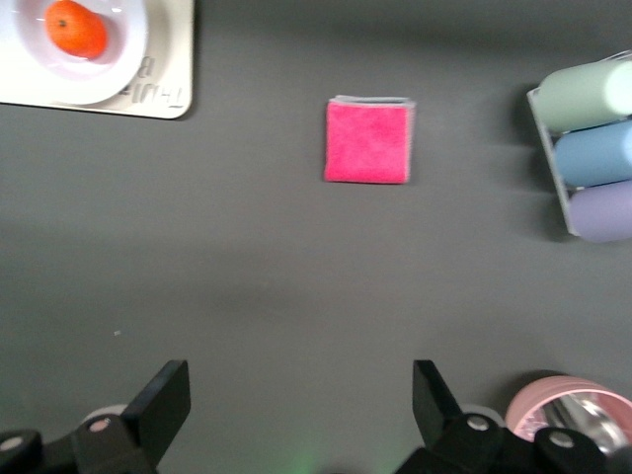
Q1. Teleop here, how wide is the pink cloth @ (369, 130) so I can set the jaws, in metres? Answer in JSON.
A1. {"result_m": 0.12}

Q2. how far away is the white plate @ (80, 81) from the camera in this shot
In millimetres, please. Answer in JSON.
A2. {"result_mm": 573}

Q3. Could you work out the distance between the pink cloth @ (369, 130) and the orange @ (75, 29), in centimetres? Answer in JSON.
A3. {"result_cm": 42}

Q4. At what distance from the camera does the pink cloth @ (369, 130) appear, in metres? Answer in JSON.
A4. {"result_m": 0.55}

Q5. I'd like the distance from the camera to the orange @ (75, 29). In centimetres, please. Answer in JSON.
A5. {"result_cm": 51}

